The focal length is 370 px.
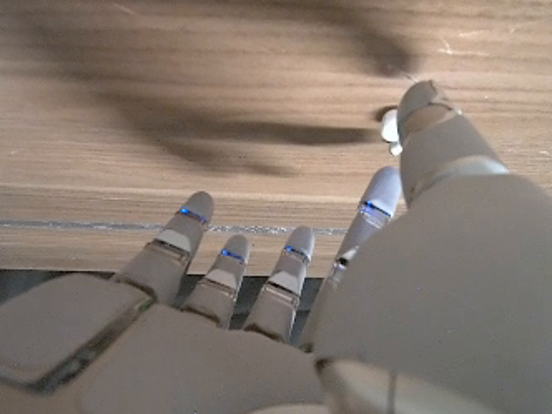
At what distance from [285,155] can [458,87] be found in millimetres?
86

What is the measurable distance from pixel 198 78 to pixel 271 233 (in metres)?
0.21

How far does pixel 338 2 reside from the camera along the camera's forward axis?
4.50 inches

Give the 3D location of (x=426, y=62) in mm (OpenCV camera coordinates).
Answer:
(53, -46, 135)

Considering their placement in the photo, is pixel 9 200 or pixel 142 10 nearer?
pixel 142 10

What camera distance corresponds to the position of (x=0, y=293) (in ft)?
1.83

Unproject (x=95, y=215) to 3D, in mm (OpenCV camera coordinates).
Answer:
(-146, 8, 305)

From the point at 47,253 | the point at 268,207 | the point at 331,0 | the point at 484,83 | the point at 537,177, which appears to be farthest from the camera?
the point at 47,253

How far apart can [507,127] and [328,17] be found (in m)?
0.10

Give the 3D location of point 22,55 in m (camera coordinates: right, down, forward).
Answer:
(-0.089, -0.048, 0.138)

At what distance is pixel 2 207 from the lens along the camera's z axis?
29.1 cm

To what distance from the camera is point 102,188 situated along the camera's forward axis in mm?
250

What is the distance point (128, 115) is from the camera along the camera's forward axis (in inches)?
6.70

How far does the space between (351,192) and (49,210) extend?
0.23m

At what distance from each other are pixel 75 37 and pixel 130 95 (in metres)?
0.03

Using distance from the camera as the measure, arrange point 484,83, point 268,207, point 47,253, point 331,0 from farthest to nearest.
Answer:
1. point 47,253
2. point 268,207
3. point 484,83
4. point 331,0

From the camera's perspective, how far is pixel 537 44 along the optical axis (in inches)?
4.95

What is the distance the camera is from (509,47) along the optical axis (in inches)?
5.01

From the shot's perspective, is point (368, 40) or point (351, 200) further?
point (351, 200)

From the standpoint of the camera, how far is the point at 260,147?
19.4cm

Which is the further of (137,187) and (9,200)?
(9,200)

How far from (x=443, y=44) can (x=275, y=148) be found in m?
0.09

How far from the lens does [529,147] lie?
0.19 metres
